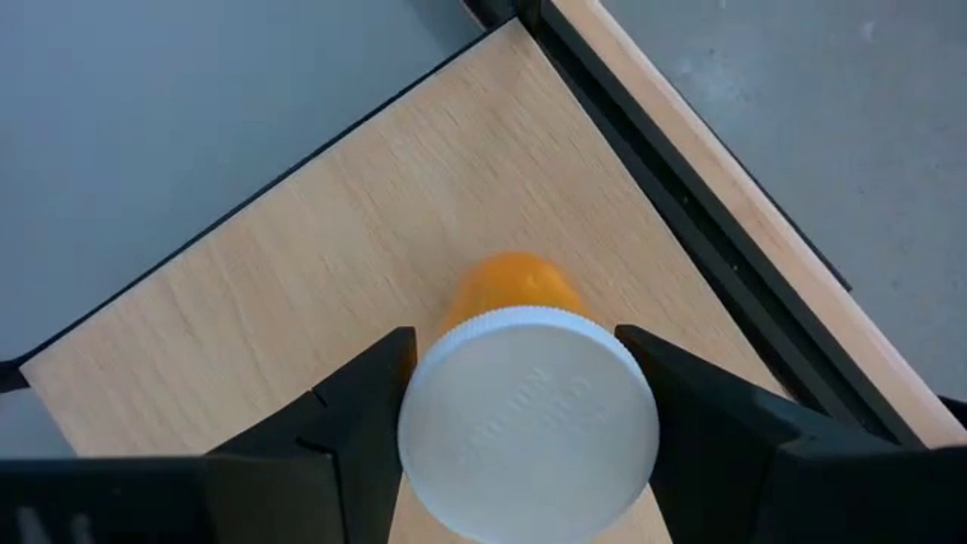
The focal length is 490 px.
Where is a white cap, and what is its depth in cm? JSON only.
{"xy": [529, 416], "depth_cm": 8.3}
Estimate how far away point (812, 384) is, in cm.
17.9
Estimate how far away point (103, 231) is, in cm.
20.5
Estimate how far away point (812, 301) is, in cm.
18.0
